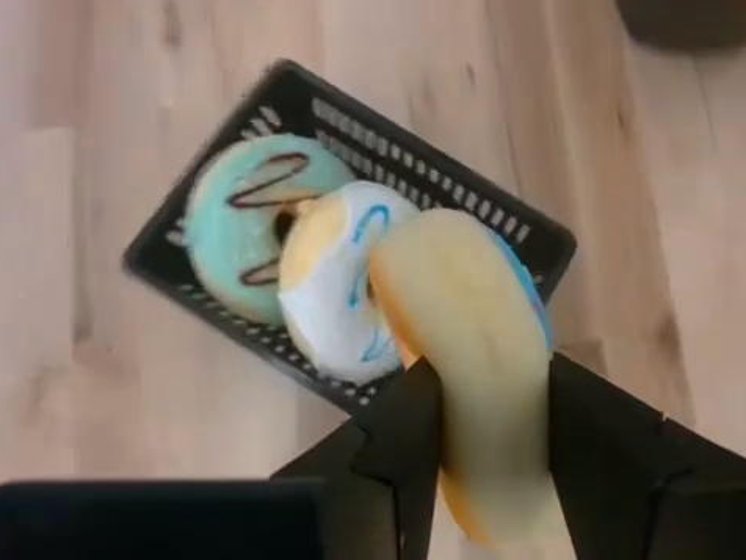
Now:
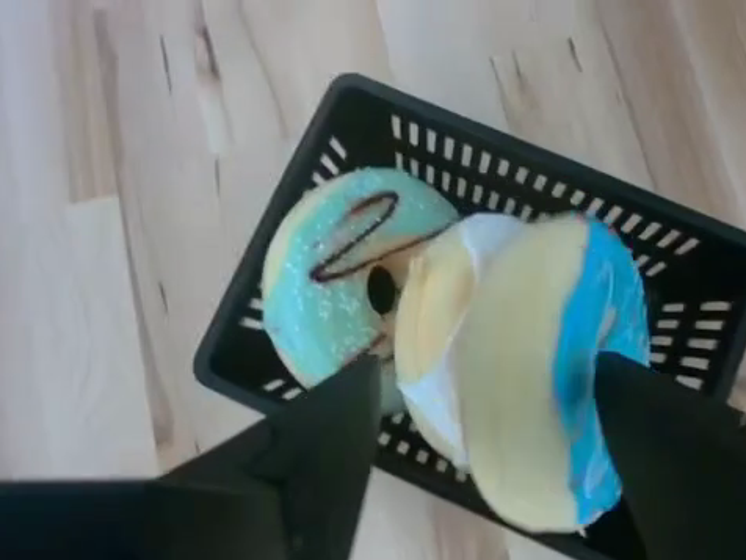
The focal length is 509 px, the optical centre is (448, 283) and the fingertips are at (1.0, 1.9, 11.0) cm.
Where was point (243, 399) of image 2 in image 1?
[161, 286]
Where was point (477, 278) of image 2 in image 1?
[347, 225]
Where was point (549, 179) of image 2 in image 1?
[426, 166]
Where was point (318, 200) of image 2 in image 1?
[245, 148]
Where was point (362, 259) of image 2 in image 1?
[271, 199]
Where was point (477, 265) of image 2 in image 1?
[349, 217]
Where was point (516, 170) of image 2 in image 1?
[404, 155]
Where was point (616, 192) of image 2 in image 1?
[473, 182]
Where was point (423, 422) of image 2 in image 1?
[291, 325]
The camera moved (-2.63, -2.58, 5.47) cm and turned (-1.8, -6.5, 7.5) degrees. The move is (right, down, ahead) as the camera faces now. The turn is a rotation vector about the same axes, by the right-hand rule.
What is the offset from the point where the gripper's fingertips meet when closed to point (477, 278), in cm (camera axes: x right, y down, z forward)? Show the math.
In image 1: (347, 225)
Lens distortion: small
Corrected for the turn = (347, 225) rotated by (1.8, 6.5, -7.5) degrees = (398, 220)
Shift in x = 398 - 477 = -79 px
Pixels from centre = 398 - 448 = -50 px
Depth = (focal length * move right - pixels from centre * move ahead) / shift = (509 * (-2.63) - (-50) * 5.47) / (-79) = (-1338.67 - (-273.5)) / (-79) = -1065.17 / (-79) = 13.5 cm
Right of the camera = (x - centre x) * depth / focal length = (477 - 448) * 13.5 / 509 = 0.8 cm
Down from the camera = (y - centre y) * depth / focal length = (278 - 283) * 13.5 / 509 = -0.1 cm
From the fingertips = (right, down, depth) - fingertips = (0.8, -0.1, 13.5) - (1.0, 1.9, 11.0) = (-0.2, -2.0, 2.5) cm
Would closing now pinch that exact spot? no
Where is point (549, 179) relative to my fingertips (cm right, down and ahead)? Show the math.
In image 1: (426, 166)
Lens distortion: small
Corrected for the turn = (426, 166) rotated by (1.8, 6.5, -7.5) degrees = (467, 149)
Shift in x = 467 - 549 = -82 px
Pixels from centre = 467 - 448 = 19 px
Depth = (focal length * move right - pixels from centre * move ahead) / shift = (509 * (-2.63) - 19 * 5.47) / (-82) = (-1338.67 - 103.93) / (-82) = -1442.6 / (-82) = 17.6 cm
Right of the camera = (x - centre x) * depth / focal length = (549 - 448) * 17.6 / 509 = 3.5 cm
Down from the camera = (y - centre y) * depth / focal length = (179 - 283) * 17.6 / 509 = -3.6 cm
From the fingertips = (right, down, depth) - fingertips = (3.5, -3.6, 17.6) - (1.0, 1.9, 11.0) = (2.5, -5.5, 6.6) cm
Would closing now pinch that exact spot? no
